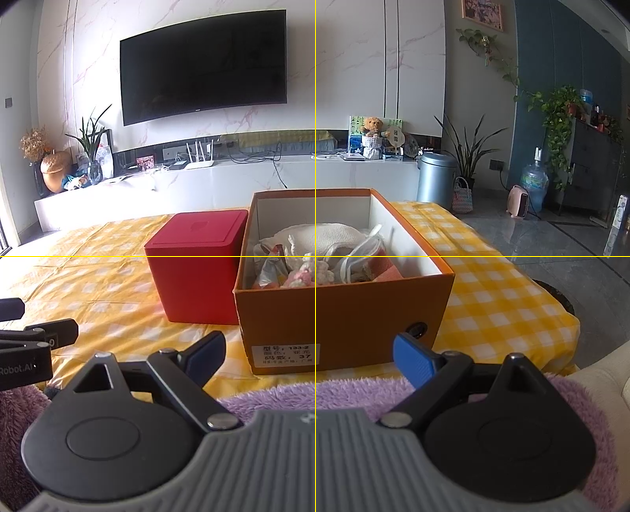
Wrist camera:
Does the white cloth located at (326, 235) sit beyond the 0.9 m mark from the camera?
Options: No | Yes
No
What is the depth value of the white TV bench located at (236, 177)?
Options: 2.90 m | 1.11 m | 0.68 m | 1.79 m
1.79 m
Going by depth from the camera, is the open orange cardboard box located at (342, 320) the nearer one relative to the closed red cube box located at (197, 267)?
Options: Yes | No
Yes
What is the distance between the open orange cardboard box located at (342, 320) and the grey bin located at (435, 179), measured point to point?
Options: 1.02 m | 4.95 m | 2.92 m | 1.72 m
1.72 m
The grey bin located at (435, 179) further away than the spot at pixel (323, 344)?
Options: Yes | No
Yes
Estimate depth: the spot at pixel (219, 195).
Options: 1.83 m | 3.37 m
1.83 m
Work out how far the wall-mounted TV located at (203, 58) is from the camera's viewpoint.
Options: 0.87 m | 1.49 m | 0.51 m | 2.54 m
1.49 m
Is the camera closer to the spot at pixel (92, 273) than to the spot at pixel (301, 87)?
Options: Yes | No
Yes
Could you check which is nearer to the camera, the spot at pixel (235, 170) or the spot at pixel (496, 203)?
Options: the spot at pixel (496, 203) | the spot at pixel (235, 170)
the spot at pixel (235, 170)
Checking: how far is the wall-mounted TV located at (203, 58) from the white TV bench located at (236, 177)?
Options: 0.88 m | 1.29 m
0.88 m
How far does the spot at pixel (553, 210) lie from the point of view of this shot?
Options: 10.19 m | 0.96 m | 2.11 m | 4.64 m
2.11 m
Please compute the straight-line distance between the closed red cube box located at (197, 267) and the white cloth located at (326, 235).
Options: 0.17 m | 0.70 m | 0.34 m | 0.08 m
0.17 m
